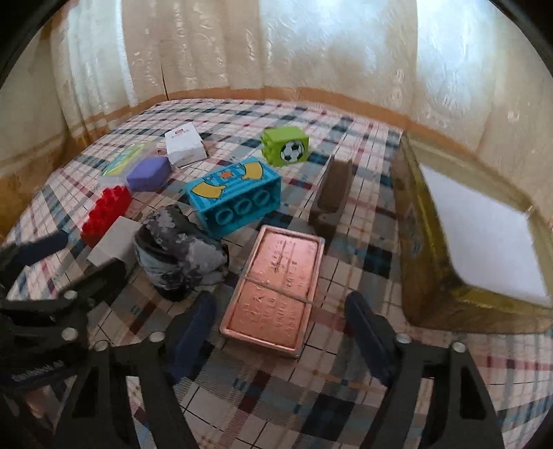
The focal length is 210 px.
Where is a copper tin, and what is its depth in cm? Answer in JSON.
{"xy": [268, 312], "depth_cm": 10.5}
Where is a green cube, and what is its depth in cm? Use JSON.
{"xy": [287, 144], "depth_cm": 19.4}
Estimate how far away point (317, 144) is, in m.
0.25
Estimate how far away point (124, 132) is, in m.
0.33
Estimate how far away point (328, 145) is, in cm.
24.6
